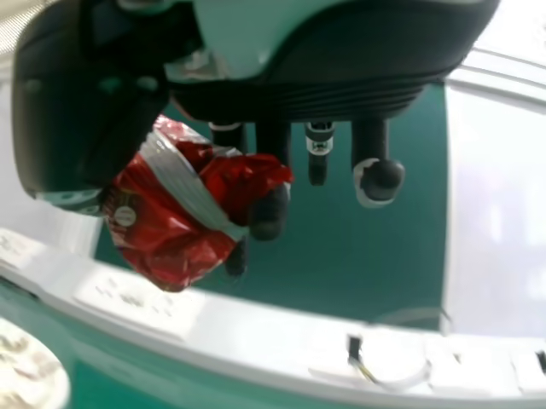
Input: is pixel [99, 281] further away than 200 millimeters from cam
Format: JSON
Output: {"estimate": true}
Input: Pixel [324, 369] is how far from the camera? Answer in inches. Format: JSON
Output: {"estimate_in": 13.9}
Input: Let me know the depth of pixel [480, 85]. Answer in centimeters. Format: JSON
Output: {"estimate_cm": 55.9}
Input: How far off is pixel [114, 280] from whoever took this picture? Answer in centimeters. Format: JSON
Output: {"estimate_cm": 46.6}
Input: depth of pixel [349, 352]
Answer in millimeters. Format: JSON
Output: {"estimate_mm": 379}
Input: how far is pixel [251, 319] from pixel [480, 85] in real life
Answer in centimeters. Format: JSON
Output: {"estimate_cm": 60.7}
